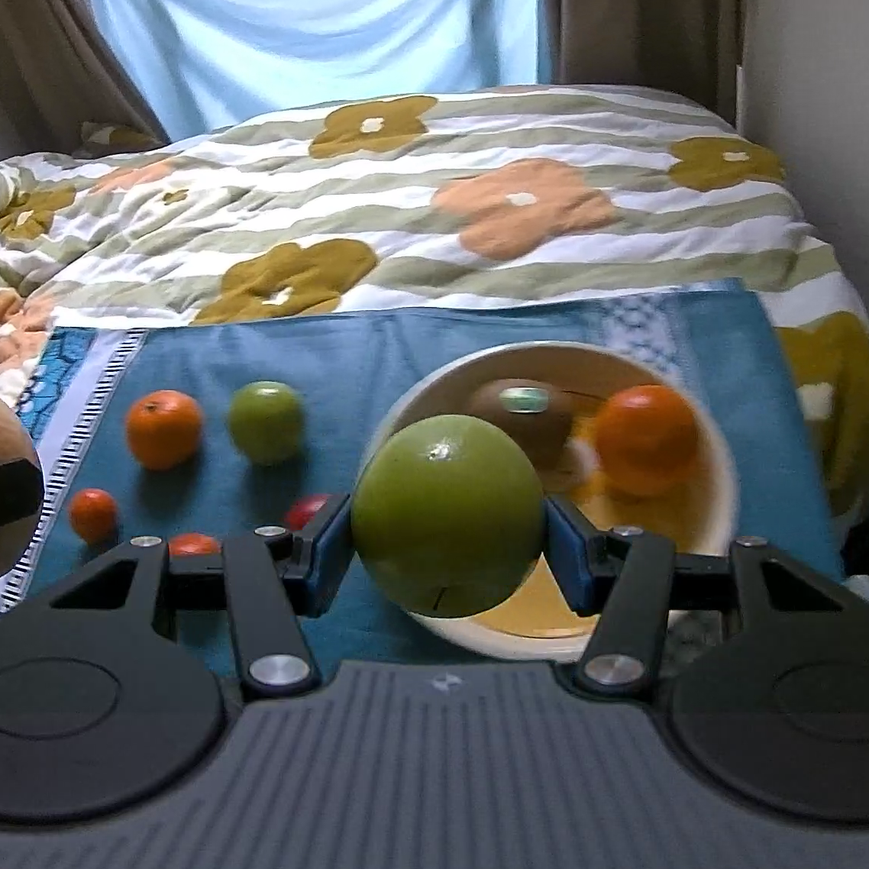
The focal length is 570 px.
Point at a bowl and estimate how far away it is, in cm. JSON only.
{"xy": [532, 626], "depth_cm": 26.1}
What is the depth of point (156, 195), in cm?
105.9
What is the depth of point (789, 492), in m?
0.284
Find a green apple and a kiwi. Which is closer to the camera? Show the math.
Green apple: at (447, 505), depth ≈ 11.4 cm
Kiwi: at (532, 412), depth ≈ 30.9 cm
Compare the depths: 11.4 < 30.9
Closer: green apple
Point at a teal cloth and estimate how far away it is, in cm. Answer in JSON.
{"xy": [350, 364], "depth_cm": 41.3}
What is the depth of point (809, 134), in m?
0.913
